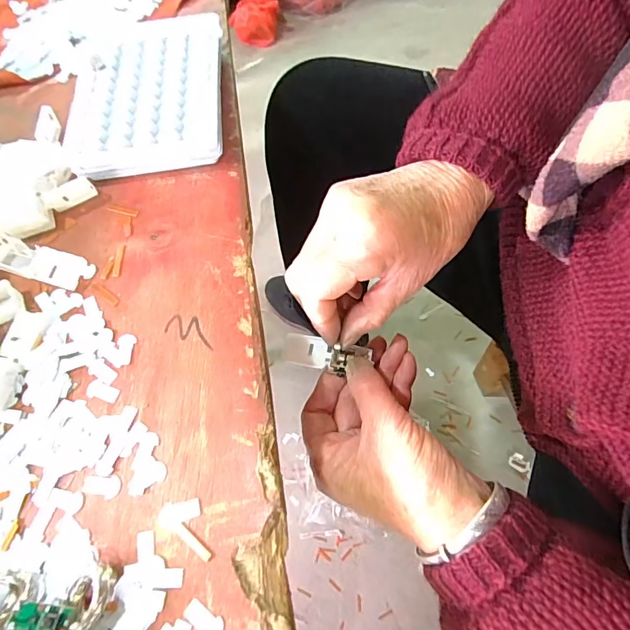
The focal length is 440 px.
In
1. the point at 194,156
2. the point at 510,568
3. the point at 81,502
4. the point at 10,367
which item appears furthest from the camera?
the point at 194,156

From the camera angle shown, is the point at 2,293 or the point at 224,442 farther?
the point at 2,293

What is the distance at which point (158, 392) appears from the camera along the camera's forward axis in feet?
0.72

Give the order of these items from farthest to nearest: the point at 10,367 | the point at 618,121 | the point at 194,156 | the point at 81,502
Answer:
1. the point at 194,156
2. the point at 10,367
3. the point at 81,502
4. the point at 618,121

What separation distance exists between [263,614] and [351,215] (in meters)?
0.18

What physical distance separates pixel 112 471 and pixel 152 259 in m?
0.12

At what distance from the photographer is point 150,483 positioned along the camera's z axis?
0.20m

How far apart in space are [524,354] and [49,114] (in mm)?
357

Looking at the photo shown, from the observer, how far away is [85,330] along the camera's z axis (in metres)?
0.24

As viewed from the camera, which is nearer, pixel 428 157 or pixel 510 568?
pixel 510 568

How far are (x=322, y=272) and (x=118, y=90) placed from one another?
0.20m

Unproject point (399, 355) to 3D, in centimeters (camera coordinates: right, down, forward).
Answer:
(5.4, 2.6, 27.8)

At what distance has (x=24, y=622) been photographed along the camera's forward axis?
0.531ft

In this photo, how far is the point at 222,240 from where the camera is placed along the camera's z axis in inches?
10.31

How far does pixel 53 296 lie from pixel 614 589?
30.9cm

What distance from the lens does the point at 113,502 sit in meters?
0.20

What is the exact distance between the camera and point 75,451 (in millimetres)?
212

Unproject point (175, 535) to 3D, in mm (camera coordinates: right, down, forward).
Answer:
(-61, 96, 190)

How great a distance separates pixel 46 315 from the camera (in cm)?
24.9

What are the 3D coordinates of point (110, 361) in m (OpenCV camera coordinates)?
(-0.107, 0.025, 0.233)

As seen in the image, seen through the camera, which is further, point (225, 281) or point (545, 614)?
point (225, 281)

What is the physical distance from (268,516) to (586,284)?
0.19 metres

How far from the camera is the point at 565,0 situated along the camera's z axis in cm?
24.4
